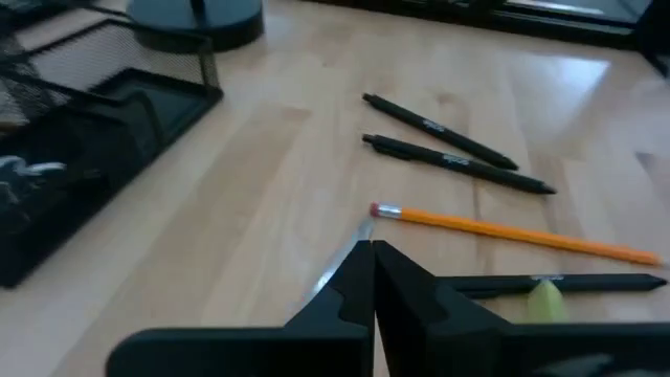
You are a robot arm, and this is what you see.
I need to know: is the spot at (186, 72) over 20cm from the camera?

Yes

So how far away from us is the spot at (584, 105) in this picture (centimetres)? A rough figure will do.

34cm

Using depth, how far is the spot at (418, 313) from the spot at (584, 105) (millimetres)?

385mm

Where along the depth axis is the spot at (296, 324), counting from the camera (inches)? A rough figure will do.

2in

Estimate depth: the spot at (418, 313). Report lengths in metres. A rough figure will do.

0.06m

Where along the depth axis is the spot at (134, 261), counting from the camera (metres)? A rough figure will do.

0.19m

